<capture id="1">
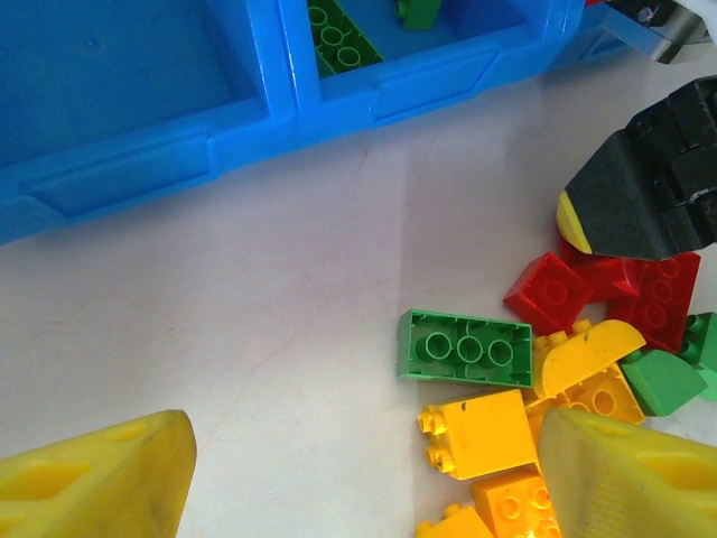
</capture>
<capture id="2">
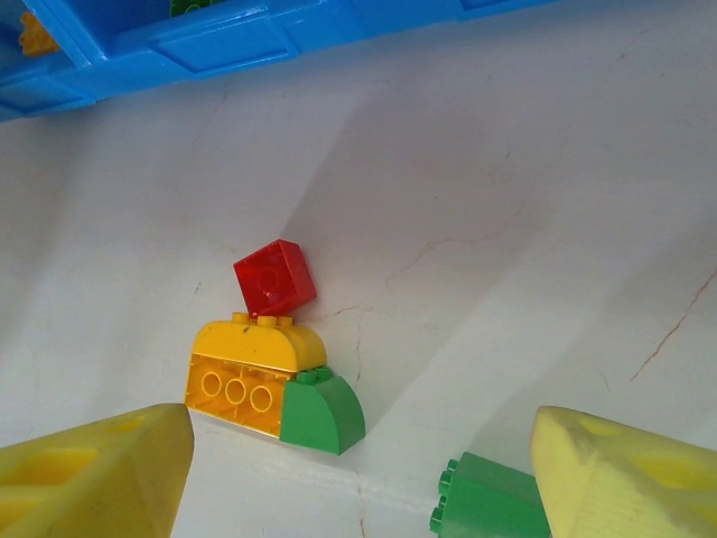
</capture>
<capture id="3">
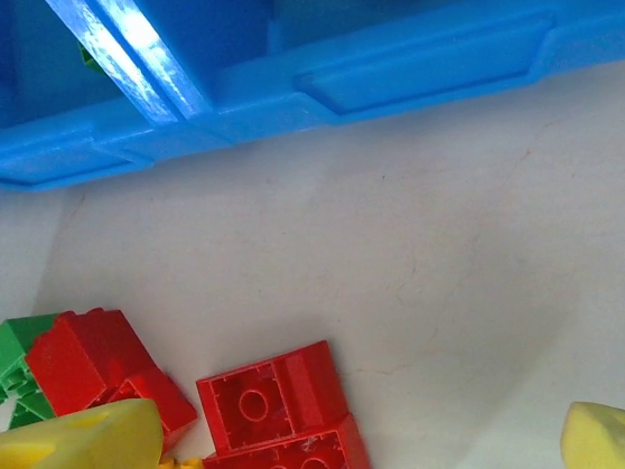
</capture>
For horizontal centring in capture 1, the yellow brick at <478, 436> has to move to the left.
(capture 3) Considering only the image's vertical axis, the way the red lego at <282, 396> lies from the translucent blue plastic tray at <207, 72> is down.
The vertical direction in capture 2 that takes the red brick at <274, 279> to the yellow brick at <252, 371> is down.
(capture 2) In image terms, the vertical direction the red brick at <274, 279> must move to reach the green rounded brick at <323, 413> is down.
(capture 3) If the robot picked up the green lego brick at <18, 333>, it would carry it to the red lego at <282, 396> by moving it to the right in the frame.
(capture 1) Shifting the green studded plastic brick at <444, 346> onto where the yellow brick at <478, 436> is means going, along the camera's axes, 11 mm to the right, 35 mm down and 24 mm back.
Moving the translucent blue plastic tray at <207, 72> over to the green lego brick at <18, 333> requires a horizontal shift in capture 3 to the left.
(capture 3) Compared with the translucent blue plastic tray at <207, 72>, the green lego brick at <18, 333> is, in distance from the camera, farther.
